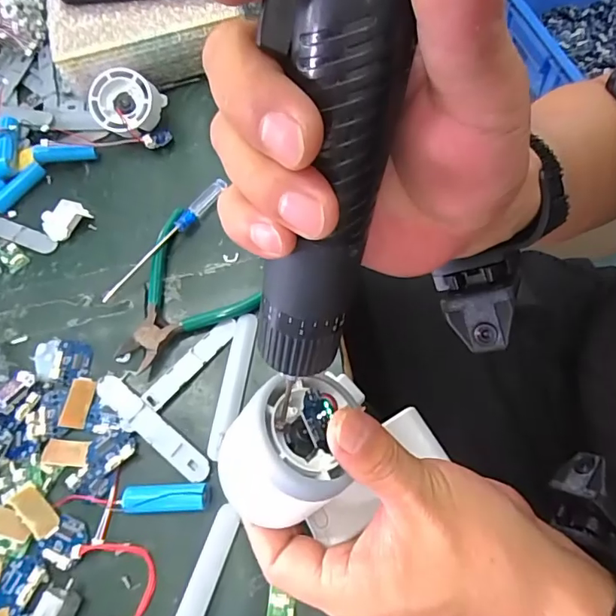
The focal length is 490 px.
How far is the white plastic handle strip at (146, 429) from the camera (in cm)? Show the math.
Opposite edges: (99, 381), (205, 480)
Actual size ≈ 9.3 cm
Apparent size = √((205 - 99)² + (480 - 381)²) = 145 px
Depth = focal length × actual size / apparent size = 490 × 9.3 / 145 = 31.4 cm
